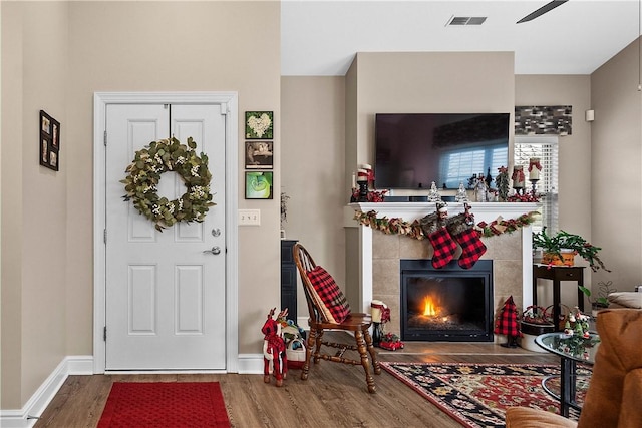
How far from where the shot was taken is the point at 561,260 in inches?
188

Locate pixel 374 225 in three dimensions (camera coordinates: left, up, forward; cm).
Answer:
(-50, -10, 452)

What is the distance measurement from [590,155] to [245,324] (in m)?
4.39

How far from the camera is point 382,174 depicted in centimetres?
488

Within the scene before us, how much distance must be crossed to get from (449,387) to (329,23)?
315 centimetres

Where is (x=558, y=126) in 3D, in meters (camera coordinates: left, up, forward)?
(-2.67, 0.98, 5.51)

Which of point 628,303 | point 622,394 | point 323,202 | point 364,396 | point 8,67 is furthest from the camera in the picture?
point 323,202

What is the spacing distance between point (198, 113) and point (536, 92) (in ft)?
12.9

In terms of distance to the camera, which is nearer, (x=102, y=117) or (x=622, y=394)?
(x=622, y=394)

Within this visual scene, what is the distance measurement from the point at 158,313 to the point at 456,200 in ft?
9.17

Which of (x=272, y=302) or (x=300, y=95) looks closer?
(x=272, y=302)

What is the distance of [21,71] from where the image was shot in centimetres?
258

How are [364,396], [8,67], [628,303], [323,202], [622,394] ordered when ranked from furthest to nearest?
1. [323,202]
2. [628,303]
3. [364,396]
4. [8,67]
5. [622,394]

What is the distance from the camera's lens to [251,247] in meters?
3.58

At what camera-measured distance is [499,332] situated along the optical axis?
14.7 ft

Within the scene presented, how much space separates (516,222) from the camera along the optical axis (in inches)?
179

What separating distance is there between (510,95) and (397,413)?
3.45 metres

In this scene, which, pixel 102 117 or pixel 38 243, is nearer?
pixel 38 243

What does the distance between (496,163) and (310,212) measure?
198 centimetres

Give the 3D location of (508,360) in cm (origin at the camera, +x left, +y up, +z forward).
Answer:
(-152, -119, 397)

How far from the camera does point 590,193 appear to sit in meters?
5.55

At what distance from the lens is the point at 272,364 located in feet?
11.2

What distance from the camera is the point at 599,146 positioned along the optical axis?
214 inches
